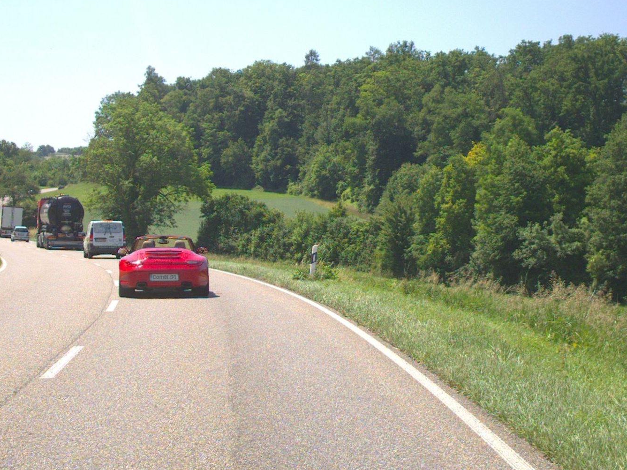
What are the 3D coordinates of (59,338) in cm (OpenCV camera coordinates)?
(-332, 134, 2094)

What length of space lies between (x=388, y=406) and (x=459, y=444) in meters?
2.21

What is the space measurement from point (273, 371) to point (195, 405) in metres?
2.99

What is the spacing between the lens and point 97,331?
72.0 ft

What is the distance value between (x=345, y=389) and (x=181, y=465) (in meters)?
4.95

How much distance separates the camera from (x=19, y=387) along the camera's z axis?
14.7m

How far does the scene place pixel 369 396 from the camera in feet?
46.0

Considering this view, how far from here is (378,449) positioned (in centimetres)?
1079

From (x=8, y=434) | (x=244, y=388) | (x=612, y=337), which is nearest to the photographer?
(x=8, y=434)

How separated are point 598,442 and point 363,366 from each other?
699 cm

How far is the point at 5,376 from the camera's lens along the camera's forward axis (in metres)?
15.7

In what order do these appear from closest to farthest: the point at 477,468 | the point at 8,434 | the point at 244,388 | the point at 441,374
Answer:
1. the point at 477,468
2. the point at 8,434
3. the point at 244,388
4. the point at 441,374

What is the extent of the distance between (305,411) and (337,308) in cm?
1507

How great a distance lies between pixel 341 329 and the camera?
74.8 ft

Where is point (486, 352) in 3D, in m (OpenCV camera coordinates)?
(1.88, 1.28, 17.55)

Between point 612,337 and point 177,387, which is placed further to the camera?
point 612,337

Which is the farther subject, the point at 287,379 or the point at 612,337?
the point at 612,337

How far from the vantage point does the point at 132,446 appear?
1094cm

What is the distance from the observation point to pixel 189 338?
2097 centimetres

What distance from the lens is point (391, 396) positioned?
46.1 feet

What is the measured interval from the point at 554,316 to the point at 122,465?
56.2 ft

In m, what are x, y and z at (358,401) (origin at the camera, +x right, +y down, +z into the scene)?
(0.37, 1.40, 13.55)
